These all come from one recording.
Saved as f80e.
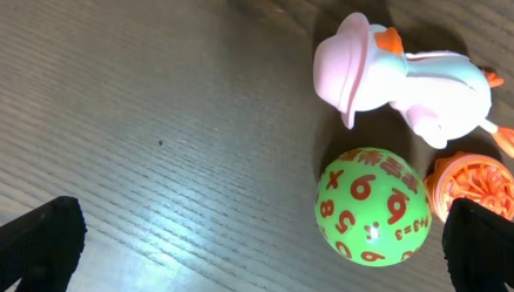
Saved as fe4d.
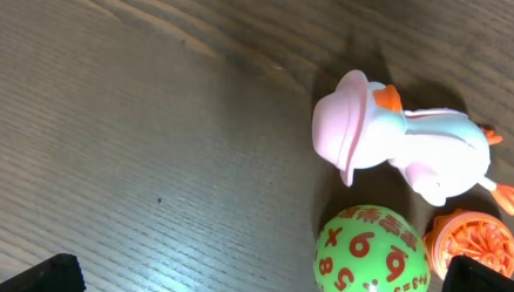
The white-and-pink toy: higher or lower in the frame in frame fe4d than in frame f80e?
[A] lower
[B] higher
A
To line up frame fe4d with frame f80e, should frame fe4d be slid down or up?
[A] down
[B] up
B
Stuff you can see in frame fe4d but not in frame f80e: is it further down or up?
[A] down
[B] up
B
